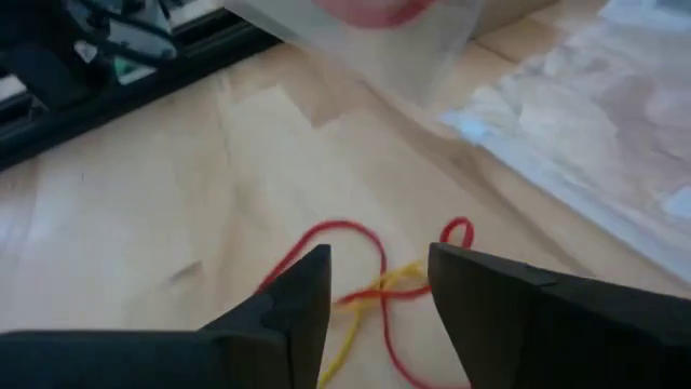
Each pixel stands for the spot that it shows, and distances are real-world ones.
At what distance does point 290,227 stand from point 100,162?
162 millimetres

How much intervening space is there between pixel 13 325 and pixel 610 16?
0.38 metres

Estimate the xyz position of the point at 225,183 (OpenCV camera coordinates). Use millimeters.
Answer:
(-70, -7, 201)

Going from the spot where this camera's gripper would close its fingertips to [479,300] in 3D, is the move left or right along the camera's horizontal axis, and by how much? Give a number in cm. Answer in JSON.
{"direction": "right", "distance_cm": 1.6}

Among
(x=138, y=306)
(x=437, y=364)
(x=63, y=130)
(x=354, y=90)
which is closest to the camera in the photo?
(x=437, y=364)

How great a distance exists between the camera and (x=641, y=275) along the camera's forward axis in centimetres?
12.6

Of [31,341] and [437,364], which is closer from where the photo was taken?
[31,341]

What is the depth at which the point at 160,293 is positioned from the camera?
162mm

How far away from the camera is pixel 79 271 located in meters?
0.18

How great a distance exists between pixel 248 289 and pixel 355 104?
5.11 inches

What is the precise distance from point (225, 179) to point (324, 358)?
0.388ft

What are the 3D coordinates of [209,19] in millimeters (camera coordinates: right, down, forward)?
(-120, -155, 305)

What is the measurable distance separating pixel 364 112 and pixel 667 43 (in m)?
0.18

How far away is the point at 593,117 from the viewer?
0.580 feet

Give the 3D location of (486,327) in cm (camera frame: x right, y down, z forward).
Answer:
(2.7, 2.5, 6.7)

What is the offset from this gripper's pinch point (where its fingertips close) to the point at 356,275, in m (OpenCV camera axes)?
(-0.006, 0.015, 0.040)

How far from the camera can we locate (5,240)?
20.7 centimetres

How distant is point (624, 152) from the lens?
16.0 cm

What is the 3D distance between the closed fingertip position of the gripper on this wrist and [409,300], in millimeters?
39

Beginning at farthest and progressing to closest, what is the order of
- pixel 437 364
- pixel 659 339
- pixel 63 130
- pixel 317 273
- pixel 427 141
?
pixel 63 130, pixel 427 141, pixel 437 364, pixel 317 273, pixel 659 339

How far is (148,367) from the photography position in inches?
1.44

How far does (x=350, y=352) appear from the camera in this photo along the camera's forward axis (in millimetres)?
130

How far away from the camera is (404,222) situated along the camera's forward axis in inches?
6.33

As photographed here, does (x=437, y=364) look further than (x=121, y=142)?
No

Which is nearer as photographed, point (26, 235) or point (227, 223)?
point (227, 223)

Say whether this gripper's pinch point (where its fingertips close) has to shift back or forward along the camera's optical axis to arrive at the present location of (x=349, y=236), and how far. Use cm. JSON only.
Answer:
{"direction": "forward", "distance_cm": 5.2}

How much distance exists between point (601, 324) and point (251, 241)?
149 millimetres
